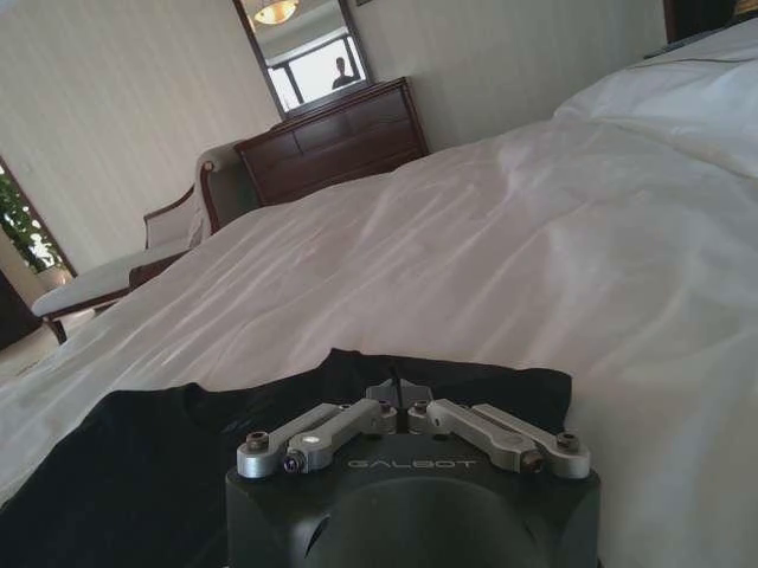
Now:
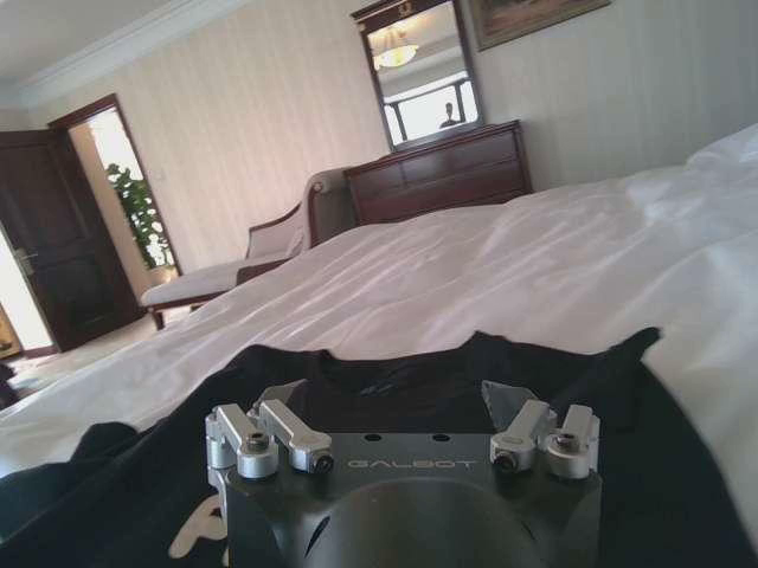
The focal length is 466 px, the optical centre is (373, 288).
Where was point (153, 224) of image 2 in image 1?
[33, 222]
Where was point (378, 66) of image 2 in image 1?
[256, 26]
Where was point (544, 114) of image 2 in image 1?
[429, 67]
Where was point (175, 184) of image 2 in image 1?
[48, 176]
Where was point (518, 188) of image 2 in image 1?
[414, 147]
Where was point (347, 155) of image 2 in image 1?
[236, 128]
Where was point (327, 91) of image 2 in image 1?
[203, 59]
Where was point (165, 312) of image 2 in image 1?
[64, 319]
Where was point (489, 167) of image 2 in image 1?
[382, 127]
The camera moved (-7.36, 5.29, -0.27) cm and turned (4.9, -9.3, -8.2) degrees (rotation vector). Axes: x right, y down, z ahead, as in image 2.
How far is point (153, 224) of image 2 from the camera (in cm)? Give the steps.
Match in image 1: (33, 222)
Lens distortion: small
Without the rotation = (33, 222) rotated by (-4.9, 9.3, 8.2) degrees = (149, 229)
Shift in y = 229 - 224 = 5 px, too small to triangulate
Estimated depth ~ 445.6 cm
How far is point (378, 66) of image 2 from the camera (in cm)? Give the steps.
Match in image 1: (256, 26)
Lens distortion: small
Without the rotation = (256, 26) rotated by (-4.9, 9.3, 8.2) degrees = (370, 73)
Shift in x = 370 - 378 = -8 px, too small to triangulate
Estimated depth ~ 323.2 cm
